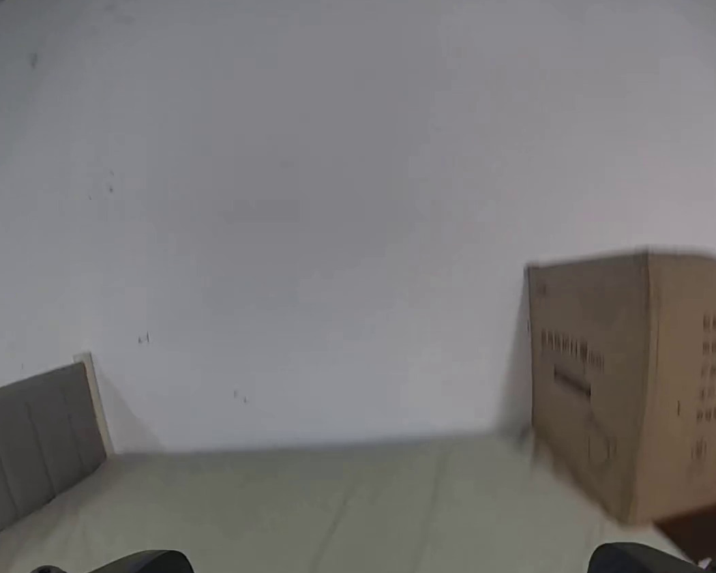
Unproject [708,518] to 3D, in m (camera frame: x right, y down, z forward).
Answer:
(0.677, 0.400, 0.437)

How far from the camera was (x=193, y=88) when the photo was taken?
1214 mm

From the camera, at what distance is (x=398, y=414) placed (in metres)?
1.141

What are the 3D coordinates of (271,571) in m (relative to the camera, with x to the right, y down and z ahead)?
(-0.158, 0.470, 0.521)

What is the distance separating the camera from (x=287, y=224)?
117.7cm

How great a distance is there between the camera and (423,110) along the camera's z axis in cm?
114.4

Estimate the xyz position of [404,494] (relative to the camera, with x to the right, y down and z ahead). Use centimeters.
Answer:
(9.9, 45.3, 76.3)

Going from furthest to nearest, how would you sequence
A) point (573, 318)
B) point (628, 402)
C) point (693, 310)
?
point (573, 318) → point (628, 402) → point (693, 310)

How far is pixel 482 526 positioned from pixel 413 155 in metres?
1.006

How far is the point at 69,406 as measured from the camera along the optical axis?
1.038 metres

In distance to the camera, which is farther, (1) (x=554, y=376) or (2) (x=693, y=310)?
(1) (x=554, y=376)

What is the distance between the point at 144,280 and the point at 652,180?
1765 mm

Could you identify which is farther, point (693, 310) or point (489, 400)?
point (489, 400)

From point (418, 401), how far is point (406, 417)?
2.50 inches

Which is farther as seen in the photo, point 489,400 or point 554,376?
point 489,400

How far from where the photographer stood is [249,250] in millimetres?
1186

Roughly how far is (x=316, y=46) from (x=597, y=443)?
1.397m

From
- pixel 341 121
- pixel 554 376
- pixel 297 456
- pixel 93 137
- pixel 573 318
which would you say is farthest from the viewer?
pixel 93 137

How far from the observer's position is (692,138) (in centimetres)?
105.4

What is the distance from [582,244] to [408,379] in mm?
706

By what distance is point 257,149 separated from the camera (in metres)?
1.189

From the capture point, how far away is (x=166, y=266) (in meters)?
1.211

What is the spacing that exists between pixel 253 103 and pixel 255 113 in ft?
0.136
